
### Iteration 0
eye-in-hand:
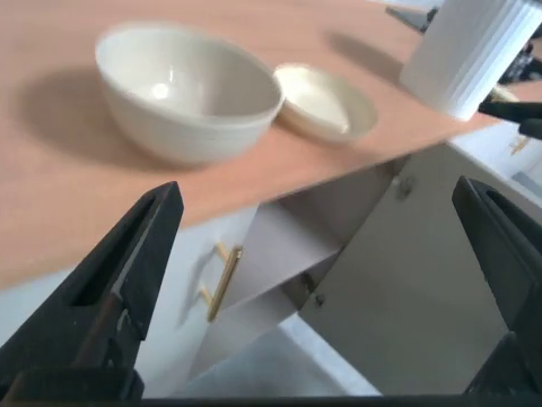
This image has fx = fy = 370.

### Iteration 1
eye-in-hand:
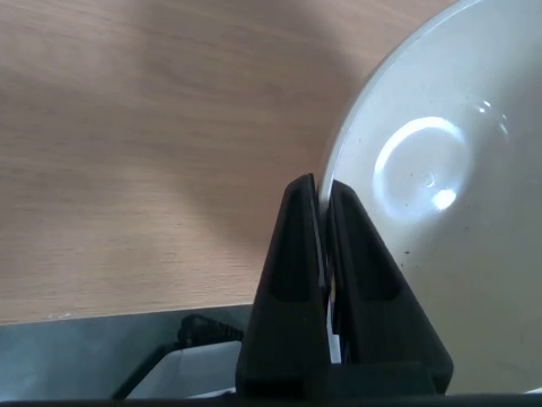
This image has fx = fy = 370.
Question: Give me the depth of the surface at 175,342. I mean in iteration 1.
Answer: 89.9 cm

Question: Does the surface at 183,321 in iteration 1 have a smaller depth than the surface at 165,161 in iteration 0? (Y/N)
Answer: N

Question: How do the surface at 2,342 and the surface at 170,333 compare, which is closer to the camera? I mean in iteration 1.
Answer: the surface at 2,342

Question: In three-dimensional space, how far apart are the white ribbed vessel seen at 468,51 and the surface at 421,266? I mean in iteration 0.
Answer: 42.0 cm

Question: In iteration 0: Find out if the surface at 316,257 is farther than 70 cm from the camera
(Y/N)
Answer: Y

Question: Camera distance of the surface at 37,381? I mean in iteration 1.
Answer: 78.5 cm

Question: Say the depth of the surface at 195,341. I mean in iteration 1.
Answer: 92.2 cm

